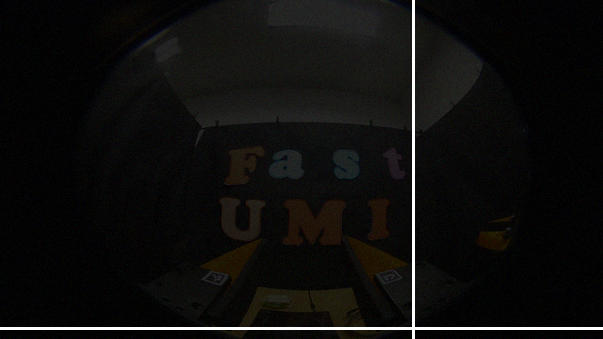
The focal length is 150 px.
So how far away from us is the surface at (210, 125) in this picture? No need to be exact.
approximately 1.24 metres
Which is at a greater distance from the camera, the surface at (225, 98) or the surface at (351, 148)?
the surface at (225, 98)
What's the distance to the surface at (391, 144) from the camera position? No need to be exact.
approximately 1.01 metres
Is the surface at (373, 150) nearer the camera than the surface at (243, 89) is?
yep
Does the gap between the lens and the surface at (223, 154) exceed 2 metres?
nope
